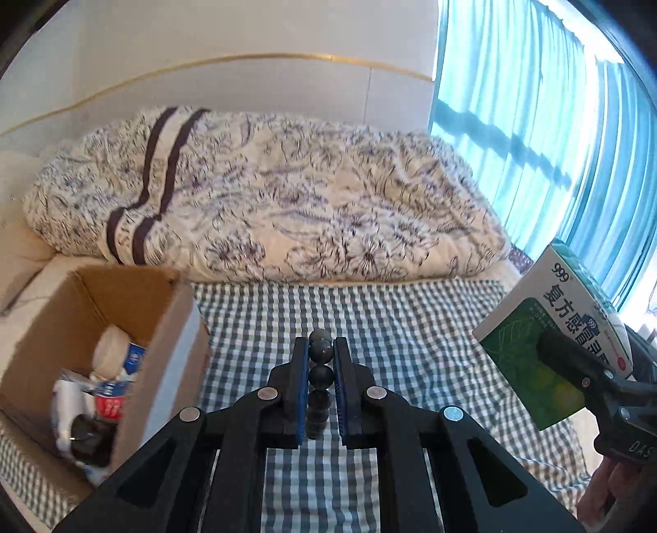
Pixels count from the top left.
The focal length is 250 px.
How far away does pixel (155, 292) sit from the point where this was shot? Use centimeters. Somewhere near 27.4 cm.
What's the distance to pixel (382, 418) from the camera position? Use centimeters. 6.8 cm or so.
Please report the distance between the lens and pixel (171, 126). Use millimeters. The depth is 568 mm.
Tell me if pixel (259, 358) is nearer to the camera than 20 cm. No
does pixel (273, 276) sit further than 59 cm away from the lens No
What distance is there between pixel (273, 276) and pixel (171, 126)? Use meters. approx 0.598 m
